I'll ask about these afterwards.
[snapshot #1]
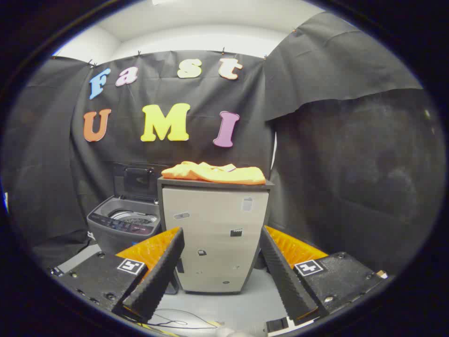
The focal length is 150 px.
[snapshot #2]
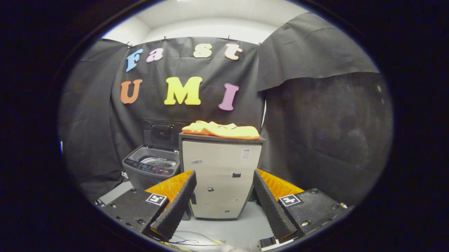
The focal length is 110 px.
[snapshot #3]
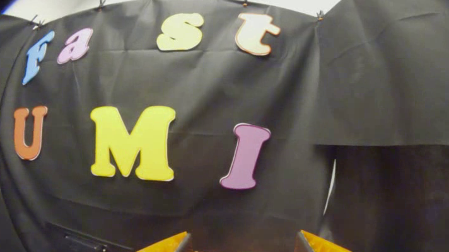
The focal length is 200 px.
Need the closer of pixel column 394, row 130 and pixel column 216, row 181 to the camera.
Pixel column 394, row 130
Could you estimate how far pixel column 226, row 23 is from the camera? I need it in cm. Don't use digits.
Eighty-two centimetres
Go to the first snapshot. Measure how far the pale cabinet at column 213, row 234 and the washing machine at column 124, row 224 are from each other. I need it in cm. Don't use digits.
Thirty-nine centimetres
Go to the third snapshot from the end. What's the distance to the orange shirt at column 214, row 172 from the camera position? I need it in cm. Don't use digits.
Fifty-six centimetres
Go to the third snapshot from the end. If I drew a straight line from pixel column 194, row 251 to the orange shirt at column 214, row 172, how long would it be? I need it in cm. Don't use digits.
Forty-one centimetres
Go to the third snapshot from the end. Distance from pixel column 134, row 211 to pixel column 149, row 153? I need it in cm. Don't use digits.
Forty-nine centimetres
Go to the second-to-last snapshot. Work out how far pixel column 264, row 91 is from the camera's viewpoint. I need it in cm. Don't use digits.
One hundred four centimetres
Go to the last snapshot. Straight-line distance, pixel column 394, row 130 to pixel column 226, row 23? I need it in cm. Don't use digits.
Eighty-one centimetres
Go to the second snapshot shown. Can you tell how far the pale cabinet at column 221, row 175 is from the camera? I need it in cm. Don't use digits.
Fifty-four centimetres
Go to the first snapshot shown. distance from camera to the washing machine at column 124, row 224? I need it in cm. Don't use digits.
Fifty centimetres
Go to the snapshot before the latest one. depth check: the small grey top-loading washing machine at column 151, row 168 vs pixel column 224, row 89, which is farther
Pixel column 224, row 89
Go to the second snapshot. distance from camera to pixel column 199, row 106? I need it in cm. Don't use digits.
One hundred two centimetres
